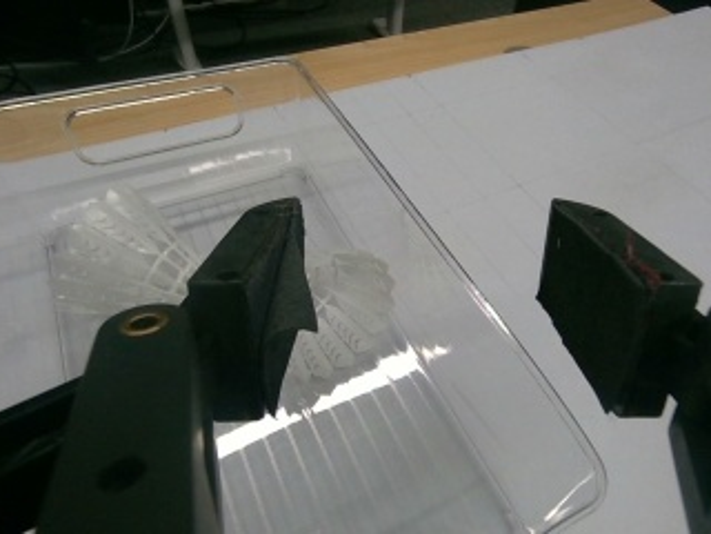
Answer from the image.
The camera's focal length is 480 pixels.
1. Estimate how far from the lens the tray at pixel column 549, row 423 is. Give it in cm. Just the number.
15.0
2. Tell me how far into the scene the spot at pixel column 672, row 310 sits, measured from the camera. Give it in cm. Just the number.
7.4
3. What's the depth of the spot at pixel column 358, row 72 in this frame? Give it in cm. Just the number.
44.2
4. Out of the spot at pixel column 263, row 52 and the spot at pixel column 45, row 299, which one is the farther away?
spot at pixel column 263, row 52
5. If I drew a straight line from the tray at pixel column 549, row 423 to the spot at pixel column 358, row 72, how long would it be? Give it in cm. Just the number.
37.5
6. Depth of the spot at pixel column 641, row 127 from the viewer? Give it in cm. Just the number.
37.7
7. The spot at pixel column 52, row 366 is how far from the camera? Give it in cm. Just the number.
23.4
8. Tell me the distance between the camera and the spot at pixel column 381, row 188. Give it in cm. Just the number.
21.7
